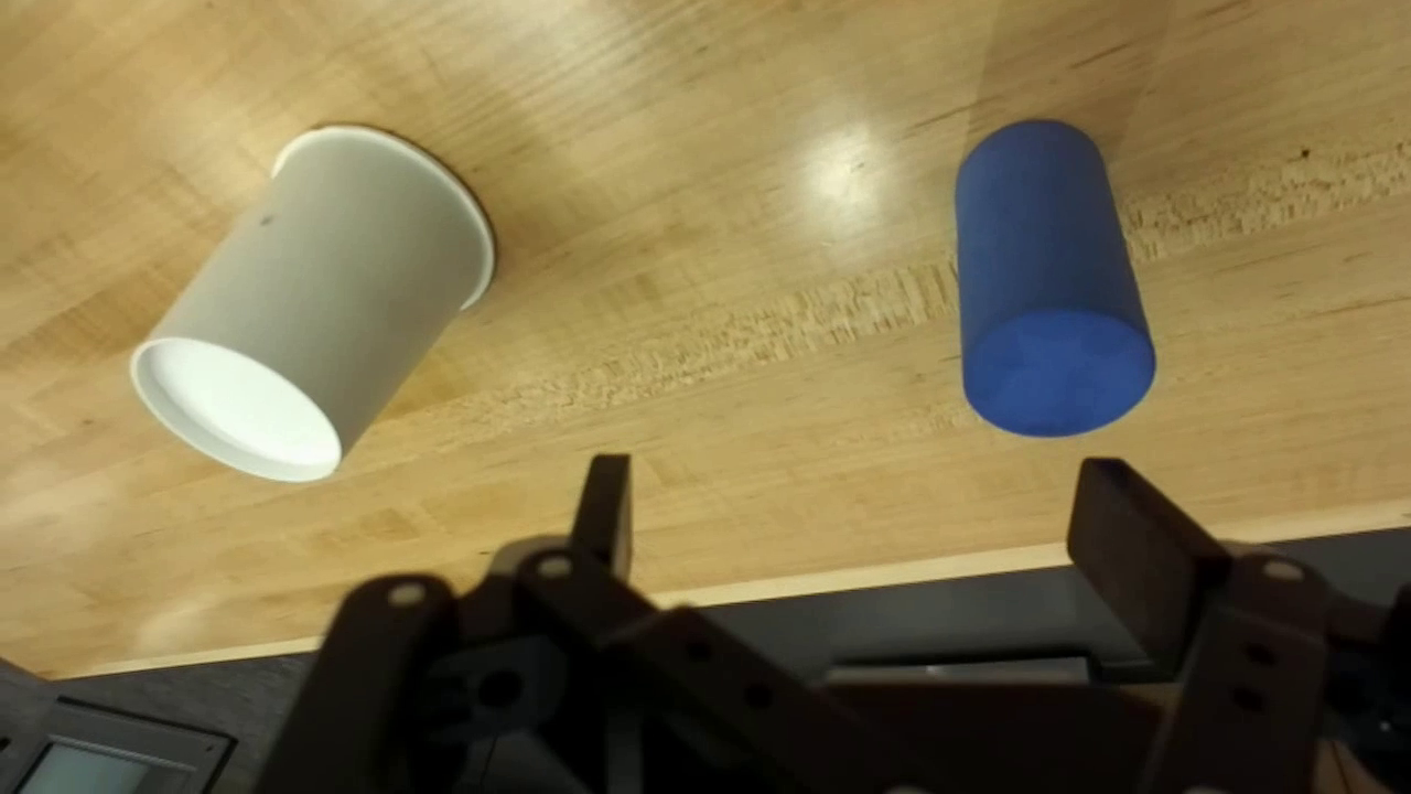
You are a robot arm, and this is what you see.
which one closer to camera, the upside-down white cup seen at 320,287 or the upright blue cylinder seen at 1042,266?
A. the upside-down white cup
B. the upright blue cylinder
B.
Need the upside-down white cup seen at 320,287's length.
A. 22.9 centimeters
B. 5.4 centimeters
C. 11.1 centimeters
C.
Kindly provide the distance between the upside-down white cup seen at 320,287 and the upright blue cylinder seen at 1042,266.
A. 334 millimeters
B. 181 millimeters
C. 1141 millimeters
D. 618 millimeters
B.
